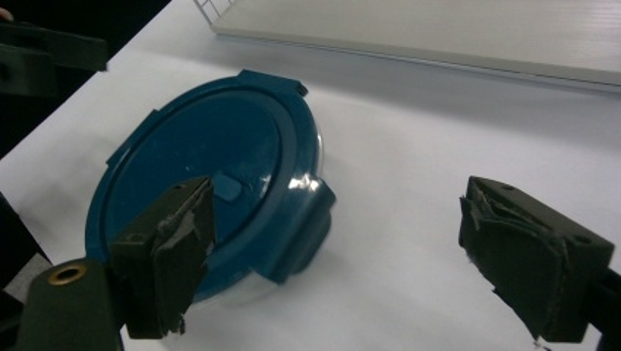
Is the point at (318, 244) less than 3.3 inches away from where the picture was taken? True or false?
false
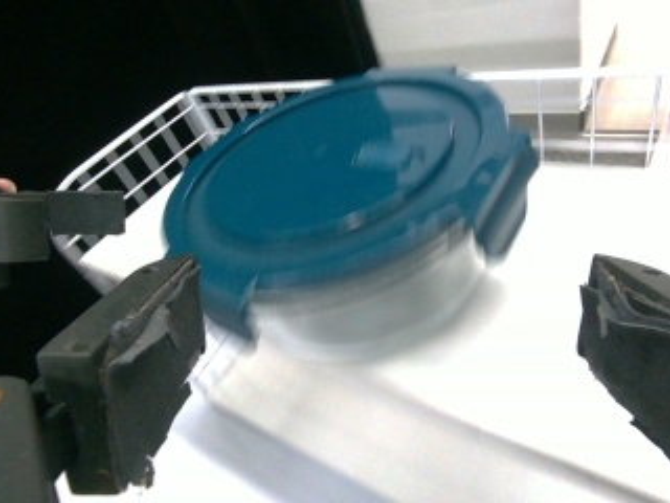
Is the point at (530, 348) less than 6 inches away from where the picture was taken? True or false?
false
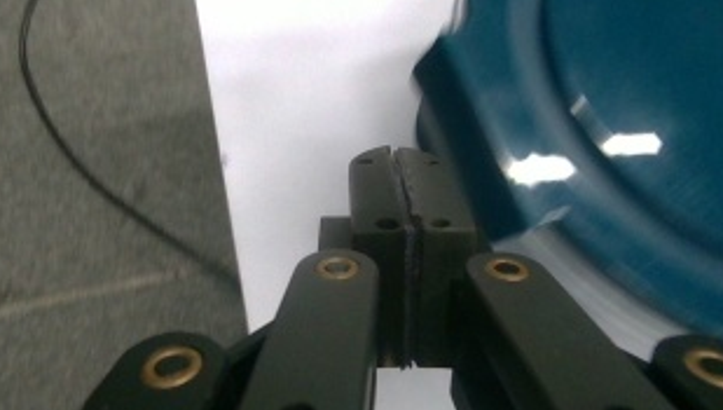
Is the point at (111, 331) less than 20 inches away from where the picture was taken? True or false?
false
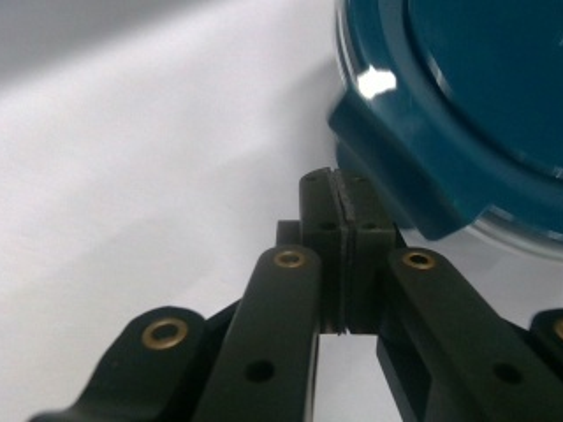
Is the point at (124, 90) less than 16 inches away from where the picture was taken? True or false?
true
